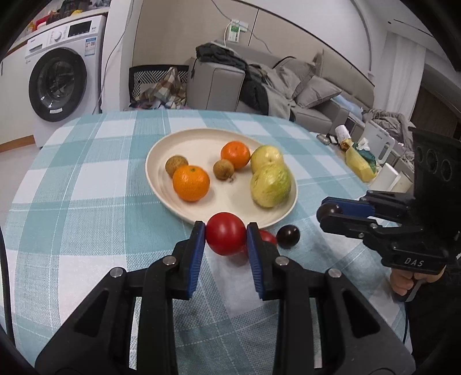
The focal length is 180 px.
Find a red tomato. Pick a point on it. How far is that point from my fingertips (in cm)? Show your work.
Where the fingertips would meet: at (224, 227), depth ≈ 13.1 cm
Red tomato: at (225, 238), depth ≈ 11.3 cm
Forward = object depth - fingertip depth = 11.3 - 13.1 = -1.8 cm
Right of the fingertips ≈ 0.1 cm
Down from the fingertips ≈ 0.3 cm
Straight-line distance = √(forward² + right² + down²) = √((-1.8)² + 0.1² + 0.3²) = 1.8 cm
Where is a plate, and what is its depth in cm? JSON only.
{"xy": [230, 202], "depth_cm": 20.8}
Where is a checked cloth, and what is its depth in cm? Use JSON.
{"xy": [86, 187], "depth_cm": 17.2}
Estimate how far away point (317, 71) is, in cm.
152.6
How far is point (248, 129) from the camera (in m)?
0.395
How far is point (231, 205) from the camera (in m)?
0.205
